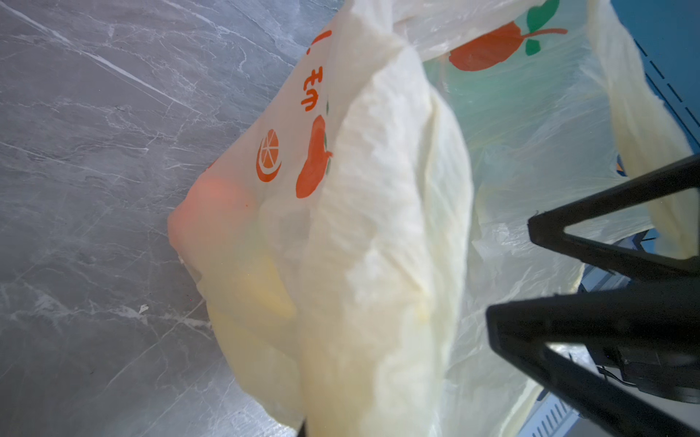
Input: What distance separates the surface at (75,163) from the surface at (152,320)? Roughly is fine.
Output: ~16 centimetres
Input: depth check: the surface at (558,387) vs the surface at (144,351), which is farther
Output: the surface at (144,351)
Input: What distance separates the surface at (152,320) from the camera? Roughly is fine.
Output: ~22 centimetres
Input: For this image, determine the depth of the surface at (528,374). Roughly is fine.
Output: ~7 centimetres
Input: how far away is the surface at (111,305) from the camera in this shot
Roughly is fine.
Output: ~22 centimetres
